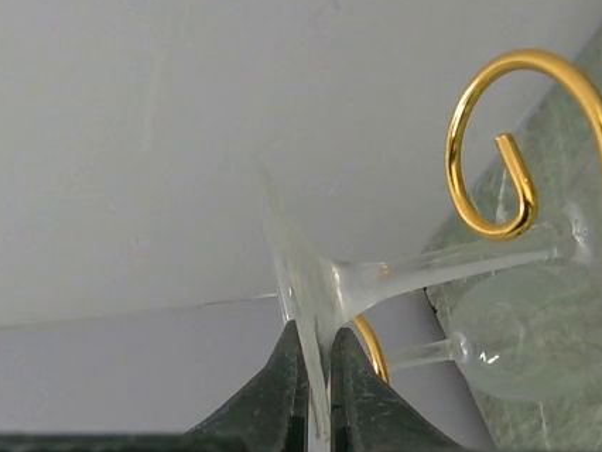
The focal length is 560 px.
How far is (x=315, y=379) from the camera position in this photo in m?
0.103

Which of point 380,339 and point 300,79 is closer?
point 300,79

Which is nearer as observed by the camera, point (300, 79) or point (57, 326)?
point (300, 79)

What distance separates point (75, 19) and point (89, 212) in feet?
0.490

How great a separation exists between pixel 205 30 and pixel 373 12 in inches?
4.06

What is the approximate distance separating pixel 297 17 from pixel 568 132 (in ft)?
0.769

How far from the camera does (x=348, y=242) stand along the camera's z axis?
1.778ft

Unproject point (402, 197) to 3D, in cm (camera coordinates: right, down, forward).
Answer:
(9.3, -2.6, 50.8)

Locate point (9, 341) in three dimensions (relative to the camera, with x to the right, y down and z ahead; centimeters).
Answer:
(-24.2, 9.6, 46.3)

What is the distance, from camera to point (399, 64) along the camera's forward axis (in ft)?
1.261

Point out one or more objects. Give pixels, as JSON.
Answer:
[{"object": "wine glass", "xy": [444, 269]}]

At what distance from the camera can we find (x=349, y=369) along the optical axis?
0.350 feet

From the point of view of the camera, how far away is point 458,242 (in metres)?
0.545

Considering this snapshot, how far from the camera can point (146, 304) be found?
1.680 feet

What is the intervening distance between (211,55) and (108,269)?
0.209 metres

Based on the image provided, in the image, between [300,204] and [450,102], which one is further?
[300,204]

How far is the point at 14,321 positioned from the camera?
0.468 metres

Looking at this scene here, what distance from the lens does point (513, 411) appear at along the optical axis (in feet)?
1.568
